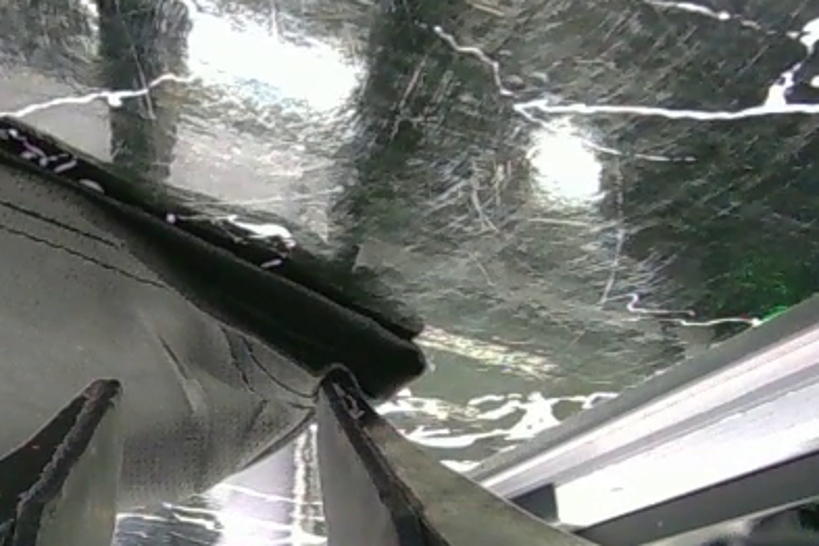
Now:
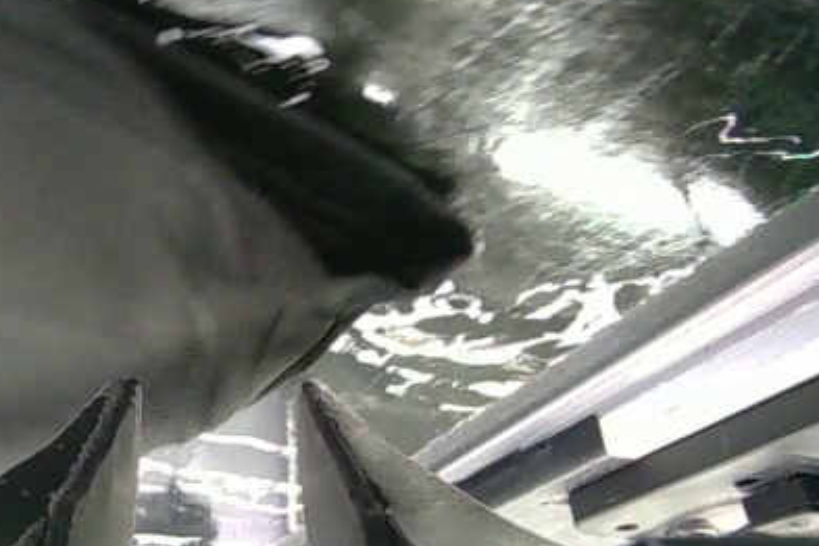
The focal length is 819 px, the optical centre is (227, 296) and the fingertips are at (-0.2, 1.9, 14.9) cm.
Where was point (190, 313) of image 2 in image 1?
[187, 400]
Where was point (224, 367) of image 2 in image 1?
[215, 441]
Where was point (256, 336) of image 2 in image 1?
[243, 419]
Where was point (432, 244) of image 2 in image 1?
[389, 363]
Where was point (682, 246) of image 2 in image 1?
[606, 377]
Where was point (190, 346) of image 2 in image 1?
[186, 424]
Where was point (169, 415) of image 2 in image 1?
[166, 477]
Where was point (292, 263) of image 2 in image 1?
[271, 370]
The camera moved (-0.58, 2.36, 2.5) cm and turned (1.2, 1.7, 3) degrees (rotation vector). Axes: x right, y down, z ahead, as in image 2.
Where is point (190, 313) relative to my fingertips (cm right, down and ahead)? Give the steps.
Same point in image 1: (187, 400)
Lens distortion: small
Without the rotation = (187, 400) rotated by (-1.2, -1.7, -3) degrees = (168, 420)
Shift in y = 420 − 313 = 107 px
Pixels from centre = 420 − 296 = 124 px
Depth = (focal length × move down − pixels from centre × move ahead) ÷ shift = (819 × 2.36 − 124 × 2.5) ÷ 107 = (1932.84 − 310) ÷ 107 = 1622.84 ÷ 107 = 15.2 cm
Right of the camera = (x − centre x) × depth ÷ focal length = (190 − 227) × 15.2 ÷ 819 = -0.7 cm
Down from the camera = (y − centre y) × depth ÷ focal length = (313 − 296) × 15.2 ÷ 819 = 0.3 cm
Offset = (right, down, depth) − fingertips = (-0.7, 0.3, 15.2) − (-0.2, 1.9, 14.9) = (-0.5, -1.6, 0.3) cm
Between the fingers? maybe
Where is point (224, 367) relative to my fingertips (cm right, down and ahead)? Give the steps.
Same point in image 1: (215, 441)
Lens distortion: small
Without the rotation = (215, 441) rotated by (-1.2, -1.7, -3) degrees = (199, 460)
Shift in y = 460 − 367 = 93 px
Pixels from centre = 460 − 296 = 164 px
Depth = (focal length × move down − pixels from centre × move ahead) ÷ shift = (819 × 2.36 − 164 × 2.5) ÷ 93 = (1932.84 − 410) ÷ 93 = 1522.84 ÷ 93 = 16.4 cm
Right of the camera = (x − centre x) × depth ÷ focal length = (224 − 227) × 16.4 ÷ 819 = -0.1 cm
Down from the camera = (y − centre y) × depth ÷ focal length = (367 − 296) × 16.4 ÷ 819 = 1.4 cm
Offset = (right, down, depth) − fingertips = (-0.1, 1.4, 16.4) − (-0.2, 1.9, 14.9) = (0.1, -0.5, 1.5) cm
Between the fingers? maybe
